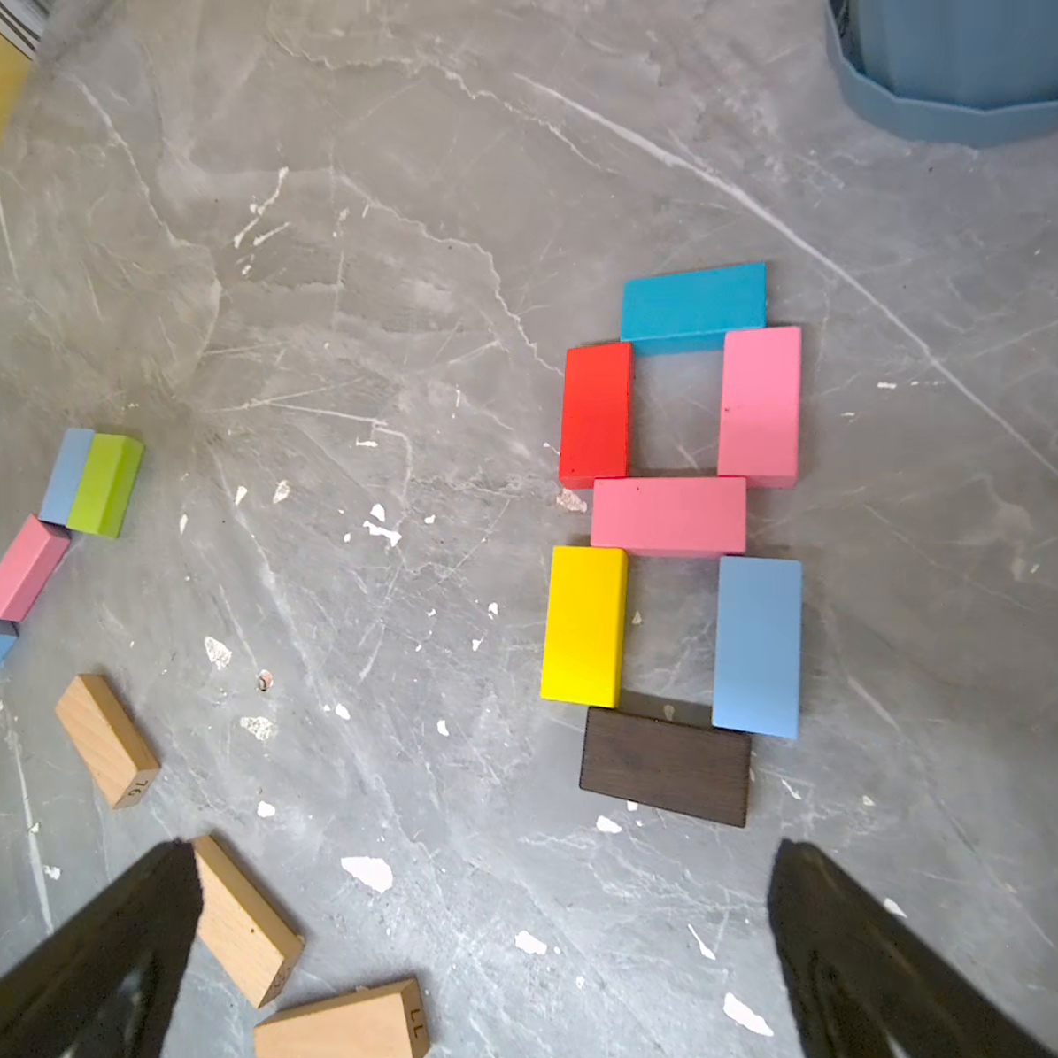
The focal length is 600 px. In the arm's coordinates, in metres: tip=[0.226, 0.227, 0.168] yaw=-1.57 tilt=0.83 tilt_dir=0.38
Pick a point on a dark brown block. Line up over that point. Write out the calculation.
Dark brown block: at (666, 768)
Spot straight below the gripper: (617, 792)
Offset right in the image ≈ 0.018 m
Offset up in the image ≈ 0.009 m
Image right, in the arm's axes = (cos(yaw), sin(yaw)) = (cos(-1.57), sin(-1.57)) = (0.001, -1.000)
Image up, in the arm's axes = (-sin(yaw), cos(yaw)) = (1.000, 0.001)
Move = offset right · image right + offset up · image up = 0.018 · (0.001, -1.000) + 0.009 · (1.000, 0.001) = (0.009, -0.018) m
New position = tip + move = (0.226, 0.227) + (0.009, -0.018) = (0.235, 0.209) m
Length of the move = √(0.009² + (-0.018)²) = 0.02012 m
Already lined up (within 0.02 m)? 0.02012 ≥ 0.02, so no
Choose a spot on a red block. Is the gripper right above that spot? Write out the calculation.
Red block: at (595, 415)
Spot straight below the gripper: (617, 792)
Offset right in the image ≈ 0.000 m
Offset up in the image ≈ 0.144 m
Image right, in the arm's axes = (cos(yaw), sin(yaw)) = (cos(-1.57), sin(-1.57)) = (0.001, -1.000)
Image up, in the arm's axes = (-sin(yaw), cos(yaw)) = (1.000, 0.001)
Move = offset right · image right + offset up · image up = 0.000 · (0.001, -1.000) + 0.144 · (1.000, 0.001) = (0.144, 0.000) m
New position = tip + move = (0.226, 0.227) + (0.144, 0.000) = (0.370, 0.227) m
Length of the move = √(0.144² + 0.000²) = 0.144 m
Lined up (within 0.02 m)? 0.144 ≥ 0.02, so no
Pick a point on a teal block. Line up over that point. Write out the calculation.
Teal block: at (694, 303)
Spot straight below the gripper: (617, 792)
Offset right in the image ≈ 0.044 m
Offset up in the image ≈ 0.187 m
Image right, in the arm's axes = (cos(yaw), sin(yaw)) = (cos(-1.57), sin(-1.57)) = (0.001, -1.000)
Image up, in the arm's axes = (-sin(yaw), cos(yaw)) = (1.000, 0.001)
Move = offset right · image right + offset up · image up = 0.044 · (0.001, -1.000) + 0.187 · (1.000, 0.001) = (0.187, -0.044) m
New position = tip + move = (0.226, 0.227) + (0.187, -0.044) = (0.413, 0.183) m
Length of the move = √(0.187² + (-0.044)²) = 0.192 m
Already lined up (within 0.02 m)? 0.192 ≥ 0.02, so no
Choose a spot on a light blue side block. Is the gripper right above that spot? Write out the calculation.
Light blue side block: at (755, 646)
Spot straight below the gripper: (617, 792)
Offset right in the image ≈ 0.053 m
Offset up in the image ≈ 0.049 m
Image right, in the arm's axes = (cos(yaw), sin(yaw)) = (cos(-1.57), sin(-1.57)) = (0.001, -1.000)
Image up, in the arm's axes = (-sin(yaw), cos(yaw)) = (1.000, 0.001)
Move = offset right · image right + offset up · image up = 0.053 · (0.001, -1.000) + 0.049 · (1.000, 0.001) = (0.049, -0.053) m
New position = tip + move = (0.226, 0.227) + (0.049, -0.053) = (0.275, 0.174) m
Length of the move = √(0.049² + (-0.053)²) = 0.072 m
Lined up (within 0.02 m)? 0.072 ≥ 0.02, so no
